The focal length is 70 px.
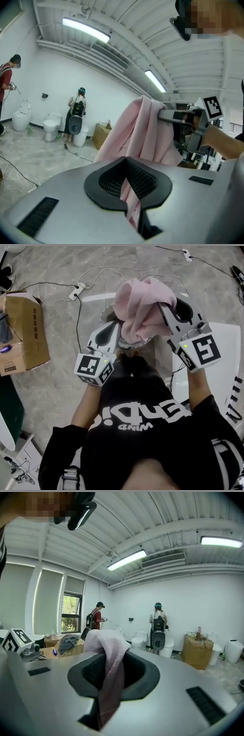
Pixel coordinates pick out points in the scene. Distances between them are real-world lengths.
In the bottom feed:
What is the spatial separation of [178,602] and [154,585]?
1055mm

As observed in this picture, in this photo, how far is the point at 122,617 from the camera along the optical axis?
3248mm

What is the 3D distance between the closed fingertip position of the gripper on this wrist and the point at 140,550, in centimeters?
193.7

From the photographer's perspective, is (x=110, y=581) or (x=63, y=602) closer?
(x=63, y=602)

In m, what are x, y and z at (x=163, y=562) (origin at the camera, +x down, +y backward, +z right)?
(-1.405, -1.617, 1.179)

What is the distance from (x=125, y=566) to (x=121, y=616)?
2.07m

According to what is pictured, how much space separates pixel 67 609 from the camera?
220.1cm

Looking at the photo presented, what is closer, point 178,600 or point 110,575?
point 178,600

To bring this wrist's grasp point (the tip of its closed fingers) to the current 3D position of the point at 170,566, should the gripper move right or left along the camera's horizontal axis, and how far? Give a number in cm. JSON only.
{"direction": "right", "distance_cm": 146.7}

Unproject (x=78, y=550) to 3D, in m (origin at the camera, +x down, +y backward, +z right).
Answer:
(-1.778, -1.398, -1.164)

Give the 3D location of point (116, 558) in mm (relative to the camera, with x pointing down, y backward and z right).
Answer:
(-1684, -1864, -141)

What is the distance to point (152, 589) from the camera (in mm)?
2518

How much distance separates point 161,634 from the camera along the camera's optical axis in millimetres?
1614

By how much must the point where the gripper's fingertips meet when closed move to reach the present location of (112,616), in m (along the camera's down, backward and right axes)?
(0.057, -3.489, -0.474)

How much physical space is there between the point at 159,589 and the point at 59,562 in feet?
11.30

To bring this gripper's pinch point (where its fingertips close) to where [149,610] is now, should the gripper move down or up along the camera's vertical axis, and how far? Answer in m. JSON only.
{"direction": "up", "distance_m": 0.162}

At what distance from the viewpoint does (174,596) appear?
206.7cm

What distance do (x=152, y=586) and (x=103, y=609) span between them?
7.448 feet

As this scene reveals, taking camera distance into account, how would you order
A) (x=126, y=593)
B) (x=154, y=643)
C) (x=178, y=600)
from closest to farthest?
(x=154, y=643) < (x=178, y=600) < (x=126, y=593)

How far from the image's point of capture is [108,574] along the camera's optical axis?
9.049 ft

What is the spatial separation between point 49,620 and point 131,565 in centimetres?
330.7

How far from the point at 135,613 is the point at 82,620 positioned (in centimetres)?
209.1

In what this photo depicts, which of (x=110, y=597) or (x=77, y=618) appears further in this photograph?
(x=110, y=597)

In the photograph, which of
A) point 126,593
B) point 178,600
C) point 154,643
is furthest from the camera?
point 126,593

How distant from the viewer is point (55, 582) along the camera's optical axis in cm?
173.1

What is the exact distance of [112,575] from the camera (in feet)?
9.31

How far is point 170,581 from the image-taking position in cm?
213.9
